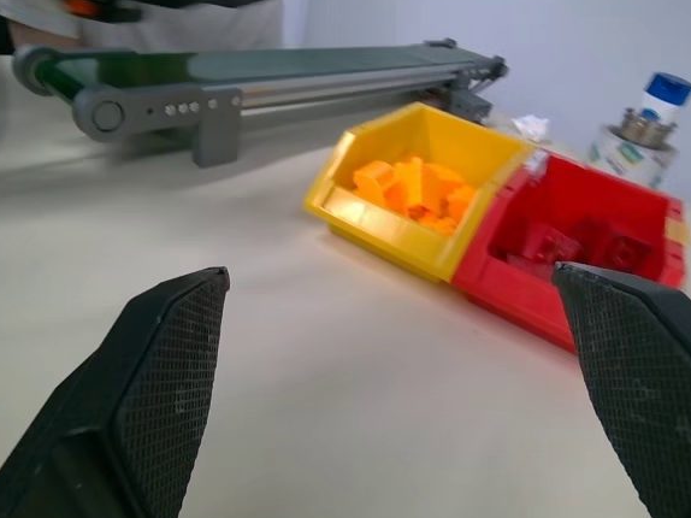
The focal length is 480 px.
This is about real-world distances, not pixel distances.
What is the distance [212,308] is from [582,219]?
0.37 m

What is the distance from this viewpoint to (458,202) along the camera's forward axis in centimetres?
39.0

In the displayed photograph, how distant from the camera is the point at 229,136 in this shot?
0.41m

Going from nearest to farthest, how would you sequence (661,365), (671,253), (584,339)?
(661,365) < (584,339) < (671,253)

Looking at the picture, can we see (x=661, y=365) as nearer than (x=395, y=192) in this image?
Yes

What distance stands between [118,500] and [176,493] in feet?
0.04

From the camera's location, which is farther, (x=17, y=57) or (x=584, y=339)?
(x=17, y=57)

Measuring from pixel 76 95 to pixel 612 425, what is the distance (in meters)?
0.35

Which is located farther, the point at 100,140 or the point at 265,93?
the point at 265,93

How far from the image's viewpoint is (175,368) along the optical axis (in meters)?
0.07

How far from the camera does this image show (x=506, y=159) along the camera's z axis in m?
0.41

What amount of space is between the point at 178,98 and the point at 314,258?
0.517 feet

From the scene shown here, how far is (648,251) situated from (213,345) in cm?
33.1

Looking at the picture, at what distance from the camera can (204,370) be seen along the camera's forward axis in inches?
3.34

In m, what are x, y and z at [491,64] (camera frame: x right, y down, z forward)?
(0.239, -0.318, 0.773)

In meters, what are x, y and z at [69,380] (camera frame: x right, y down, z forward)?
(-0.037, 0.016, 0.064)

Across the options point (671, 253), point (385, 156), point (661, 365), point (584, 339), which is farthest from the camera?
point (385, 156)

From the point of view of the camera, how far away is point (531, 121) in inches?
26.07

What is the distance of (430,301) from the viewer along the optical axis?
0.32 m

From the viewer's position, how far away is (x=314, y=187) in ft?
1.11

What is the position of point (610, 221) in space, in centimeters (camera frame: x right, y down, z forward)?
(21.7, -3.1, 38.7)

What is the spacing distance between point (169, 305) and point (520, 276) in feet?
0.84

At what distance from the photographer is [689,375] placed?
63 mm
